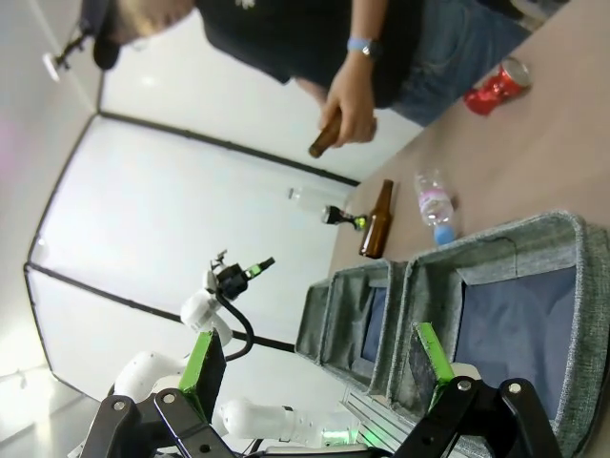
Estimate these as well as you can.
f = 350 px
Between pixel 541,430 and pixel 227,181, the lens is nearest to pixel 541,430.
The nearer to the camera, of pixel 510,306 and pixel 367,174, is pixel 510,306.
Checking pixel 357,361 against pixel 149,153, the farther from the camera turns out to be pixel 149,153.
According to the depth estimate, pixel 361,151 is 171 cm from the camera.
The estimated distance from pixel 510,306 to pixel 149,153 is 179 cm.
